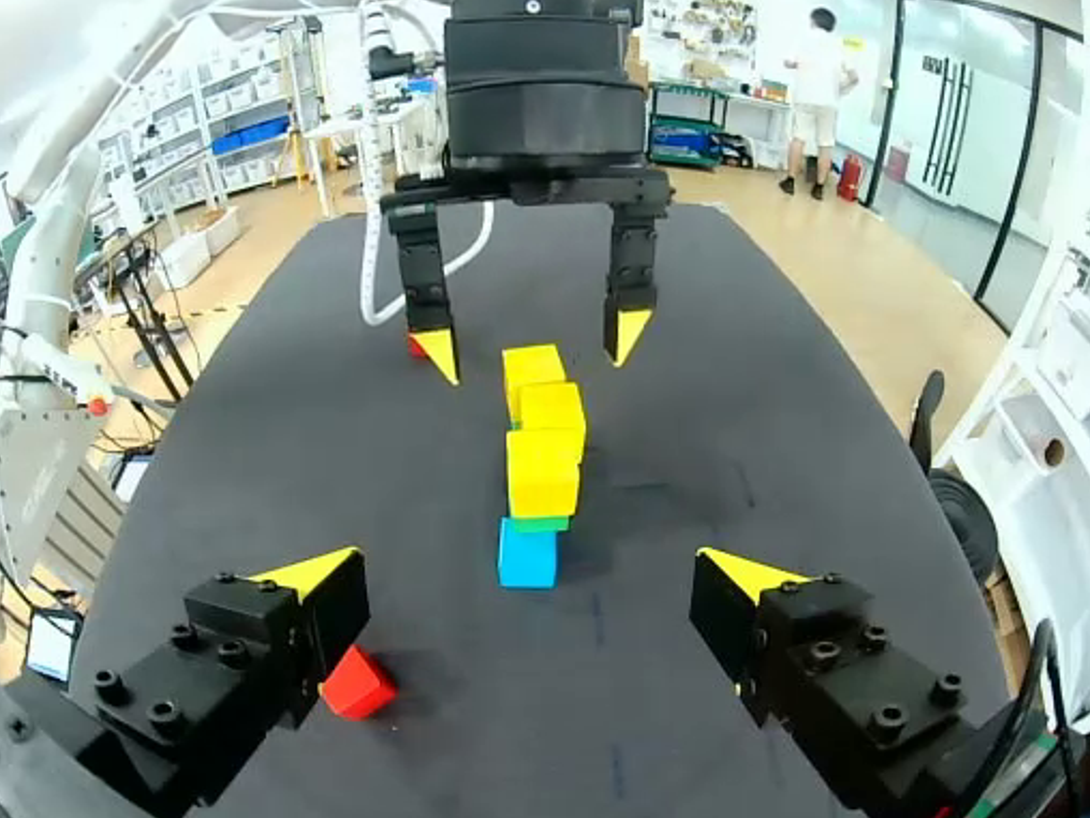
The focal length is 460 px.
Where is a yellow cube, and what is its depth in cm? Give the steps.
Location: (535, 363)
Edges: (504, 386), (566, 378)
Size in the image = √((566 − 504)² + (386 − 378)²) = 63 px
Actual size ≈ 3.3 cm
Depth = focal length × actual size ÷ size in the image = 460 × 3.3 ÷ 63 = 24.1 cm
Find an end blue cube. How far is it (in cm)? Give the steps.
Location: (524, 552)
Edges: (498, 552), (556, 552)
Size in the image = 556 − 498 = 58 px
Actual size ≈ 3.0 cm
Depth = focal length × actual size ÷ size in the image = 460 × 3.0 ÷ 58 = 23.8 cm
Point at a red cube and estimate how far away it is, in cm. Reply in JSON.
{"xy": [357, 690], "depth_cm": 16.7}
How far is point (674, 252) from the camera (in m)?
0.54
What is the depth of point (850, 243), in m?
2.52
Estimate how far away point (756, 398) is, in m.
0.35
